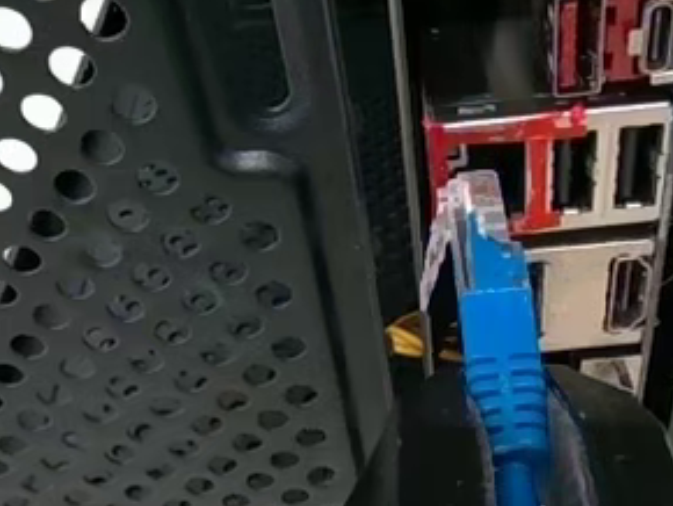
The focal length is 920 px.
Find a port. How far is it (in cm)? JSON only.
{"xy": [639, 147], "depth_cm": 12.8}
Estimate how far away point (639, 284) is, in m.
0.144
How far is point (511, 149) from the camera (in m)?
0.127
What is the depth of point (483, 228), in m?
0.110
